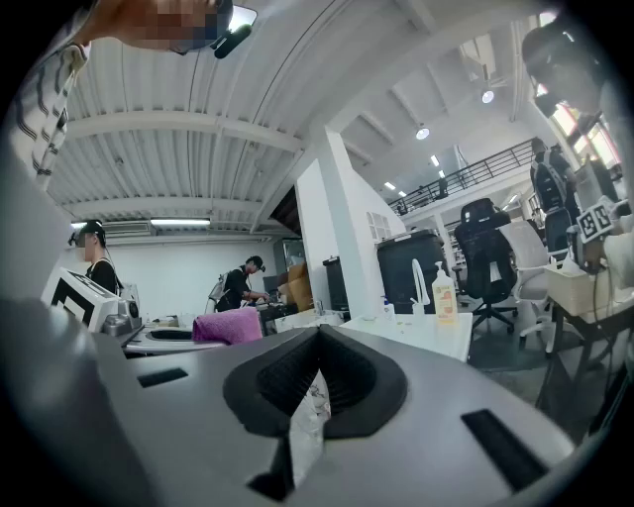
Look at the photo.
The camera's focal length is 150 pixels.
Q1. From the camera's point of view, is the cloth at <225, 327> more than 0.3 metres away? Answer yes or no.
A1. No

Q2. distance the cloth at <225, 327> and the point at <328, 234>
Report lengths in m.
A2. 2.19 metres

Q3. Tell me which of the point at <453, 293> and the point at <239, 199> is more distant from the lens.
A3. The point at <239, 199>

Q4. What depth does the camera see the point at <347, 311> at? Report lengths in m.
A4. 1.61 metres

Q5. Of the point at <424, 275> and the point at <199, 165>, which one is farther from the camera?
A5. The point at <199, 165>

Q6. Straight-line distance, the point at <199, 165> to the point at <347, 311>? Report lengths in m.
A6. 2.87 metres

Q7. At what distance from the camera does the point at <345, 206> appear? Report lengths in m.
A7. 1.19 metres

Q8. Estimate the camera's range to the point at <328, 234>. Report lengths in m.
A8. 2.27 metres

